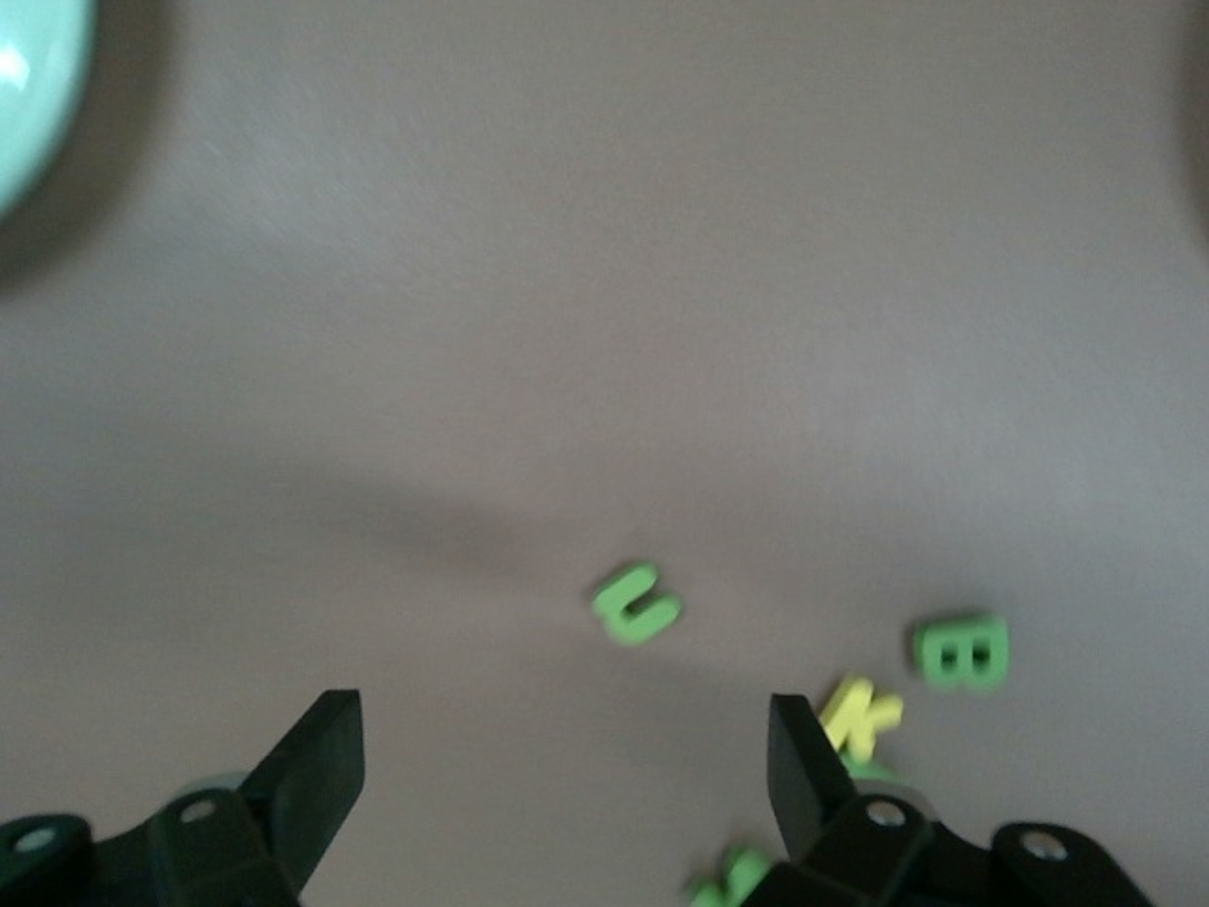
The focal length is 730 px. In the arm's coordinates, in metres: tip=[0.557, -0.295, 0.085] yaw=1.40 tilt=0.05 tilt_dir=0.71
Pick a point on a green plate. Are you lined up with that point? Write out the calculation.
Green plate: at (44, 33)
Going straight down, the gripper lands at: (570, 605)
Offset right in the image ≈ -0.152 m
Offset up in the image ≈ 0.185 m
Image right, in the arm's axes = (cos(yaw), sin(yaw)) = (cos(1.40), sin(1.40)) = (0.170, 0.985)
Image up, in the arm's axes = (-sin(yaw), cos(yaw)) = (-0.985, 0.170)
Move = offset right * image right + offset up * image up = -0.152 * (0.170, 0.985) + 0.185 * (-0.985, 0.170) = (-0.208, -0.118) m
Target = tip + move = (0.557, -0.295) + (-0.208, -0.118) = (0.349, -0.413) m
Distance to move = sqrt((-0.208)^2 + (-0.118)^2) = 0.239 m
Lined up (within 0.02 m)? 0.239 >= 0.02, so no
